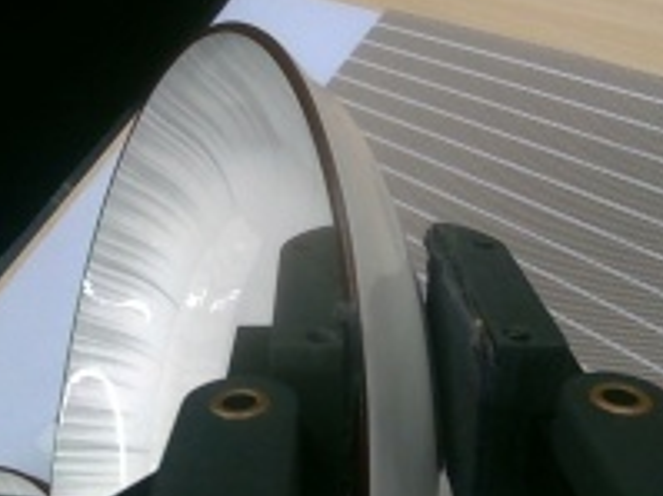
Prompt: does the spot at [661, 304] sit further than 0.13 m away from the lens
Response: Yes.

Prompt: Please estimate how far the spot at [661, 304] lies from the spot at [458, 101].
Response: Around 0.141 m.

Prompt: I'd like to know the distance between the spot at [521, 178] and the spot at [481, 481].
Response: Around 0.253 m.

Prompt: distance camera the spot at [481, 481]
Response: Around 0.077 m.

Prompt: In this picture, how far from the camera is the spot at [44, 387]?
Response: Around 0.386 m.

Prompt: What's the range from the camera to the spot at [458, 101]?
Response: Around 0.353 m.

